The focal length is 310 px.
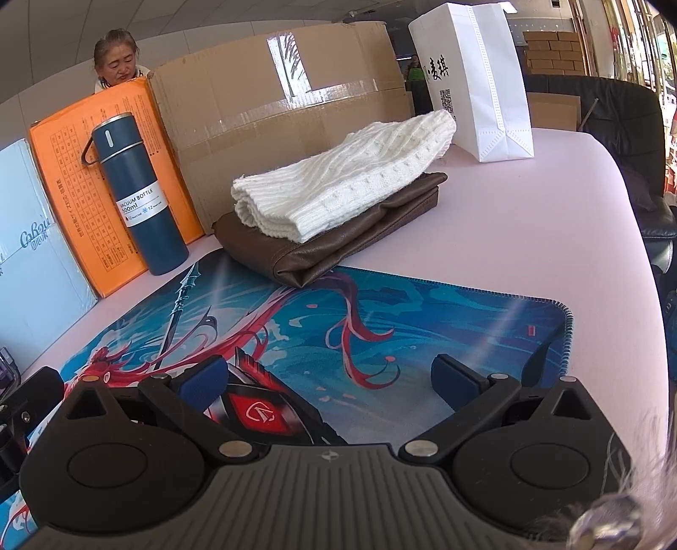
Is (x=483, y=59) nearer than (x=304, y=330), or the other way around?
(x=304, y=330)

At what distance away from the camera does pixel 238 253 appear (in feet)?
1.04

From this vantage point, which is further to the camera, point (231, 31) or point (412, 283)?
point (231, 31)

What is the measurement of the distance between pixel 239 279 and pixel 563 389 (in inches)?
11.30

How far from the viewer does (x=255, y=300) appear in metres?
0.27

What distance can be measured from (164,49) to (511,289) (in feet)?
15.10

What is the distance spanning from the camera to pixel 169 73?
0.34 meters

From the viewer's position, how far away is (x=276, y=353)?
0.20 meters

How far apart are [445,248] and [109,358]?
32.9cm

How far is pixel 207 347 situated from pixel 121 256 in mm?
290

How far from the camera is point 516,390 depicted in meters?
0.07

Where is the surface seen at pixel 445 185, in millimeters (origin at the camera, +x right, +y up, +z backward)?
(154, 126, -380)

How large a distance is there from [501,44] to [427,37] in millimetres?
137

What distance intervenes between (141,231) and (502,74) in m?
0.57

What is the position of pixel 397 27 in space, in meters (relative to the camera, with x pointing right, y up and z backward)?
(1.304, 4.737, -4.356)

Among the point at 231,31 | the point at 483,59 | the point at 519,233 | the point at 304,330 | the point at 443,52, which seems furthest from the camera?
the point at 231,31

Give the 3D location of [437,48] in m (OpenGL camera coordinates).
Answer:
(0.182, 0.387, -0.396)

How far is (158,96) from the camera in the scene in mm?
346

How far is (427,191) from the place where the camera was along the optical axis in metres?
0.32

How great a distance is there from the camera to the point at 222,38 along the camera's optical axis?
10.837 feet

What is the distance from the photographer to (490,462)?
1.87 inches

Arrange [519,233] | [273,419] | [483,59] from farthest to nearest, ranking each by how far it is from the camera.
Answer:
[483,59] → [519,233] → [273,419]

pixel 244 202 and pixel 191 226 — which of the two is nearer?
pixel 244 202
